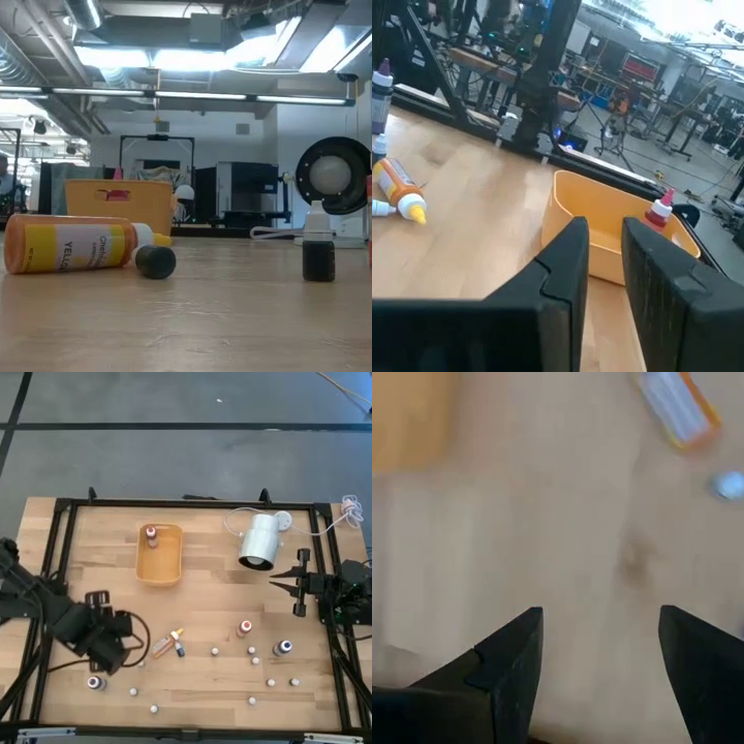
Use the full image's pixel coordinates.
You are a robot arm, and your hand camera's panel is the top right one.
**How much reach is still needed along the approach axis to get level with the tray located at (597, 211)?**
~36.2 cm

